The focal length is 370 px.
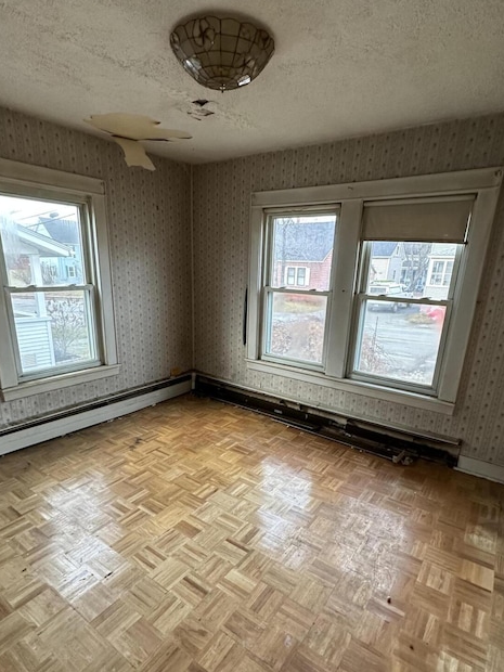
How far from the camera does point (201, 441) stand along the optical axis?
2924mm

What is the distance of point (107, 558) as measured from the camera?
1673 mm

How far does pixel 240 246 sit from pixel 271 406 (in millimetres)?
1556

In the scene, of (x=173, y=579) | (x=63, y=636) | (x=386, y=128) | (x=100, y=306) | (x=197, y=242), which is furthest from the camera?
(x=197, y=242)

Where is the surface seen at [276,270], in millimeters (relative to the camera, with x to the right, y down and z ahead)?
(226, -570, 3465)

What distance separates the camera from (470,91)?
82.3 inches

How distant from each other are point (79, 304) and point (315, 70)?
2.33m

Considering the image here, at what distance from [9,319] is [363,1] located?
103 inches

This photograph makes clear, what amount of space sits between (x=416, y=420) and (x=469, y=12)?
2254mm

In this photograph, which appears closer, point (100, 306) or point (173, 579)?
point (173, 579)

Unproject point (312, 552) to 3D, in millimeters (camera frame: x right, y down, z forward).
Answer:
(314, 1122, 1768)

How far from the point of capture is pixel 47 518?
6.40 ft

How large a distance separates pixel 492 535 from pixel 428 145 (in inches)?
95.6

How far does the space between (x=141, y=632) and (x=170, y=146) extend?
3316mm

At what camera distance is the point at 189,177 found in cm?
383

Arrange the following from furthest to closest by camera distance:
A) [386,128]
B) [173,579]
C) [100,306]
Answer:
[100,306] → [386,128] → [173,579]

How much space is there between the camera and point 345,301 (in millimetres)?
3021

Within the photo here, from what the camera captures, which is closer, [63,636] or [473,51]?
[63,636]

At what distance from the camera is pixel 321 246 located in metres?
3.19

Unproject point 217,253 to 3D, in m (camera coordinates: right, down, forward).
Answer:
(-0.35, -0.79, 3.78)

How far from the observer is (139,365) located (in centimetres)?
360

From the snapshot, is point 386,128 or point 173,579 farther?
point 386,128

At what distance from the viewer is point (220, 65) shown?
1.61 meters
